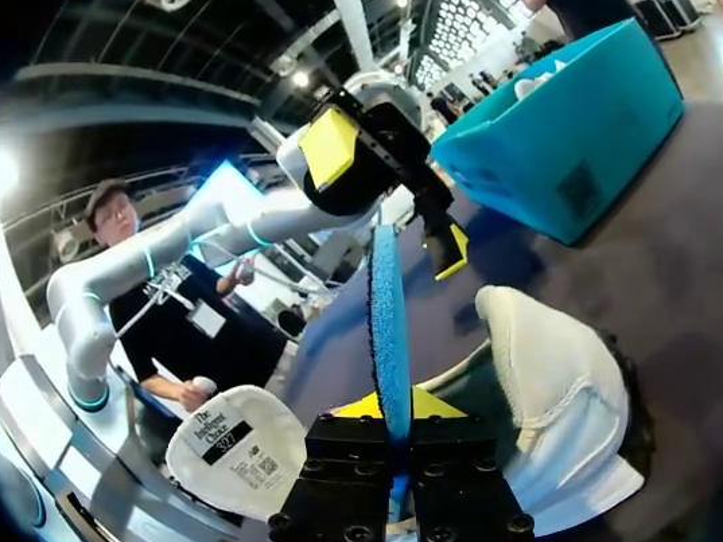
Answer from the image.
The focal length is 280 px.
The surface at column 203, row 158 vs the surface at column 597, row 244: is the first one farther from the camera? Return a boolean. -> True
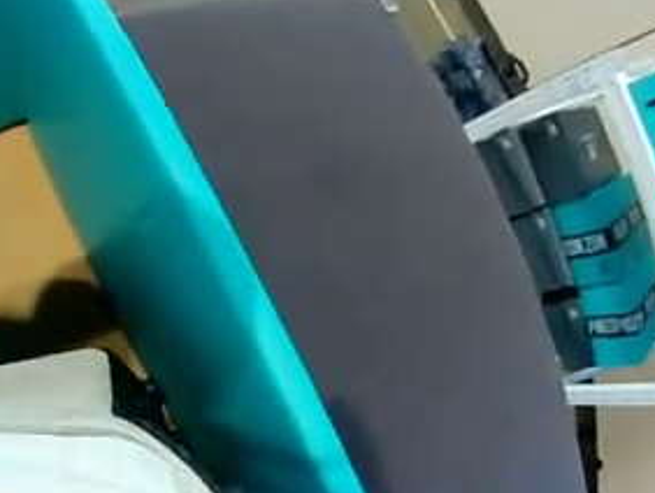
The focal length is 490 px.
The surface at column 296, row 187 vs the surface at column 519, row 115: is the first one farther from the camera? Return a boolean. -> False
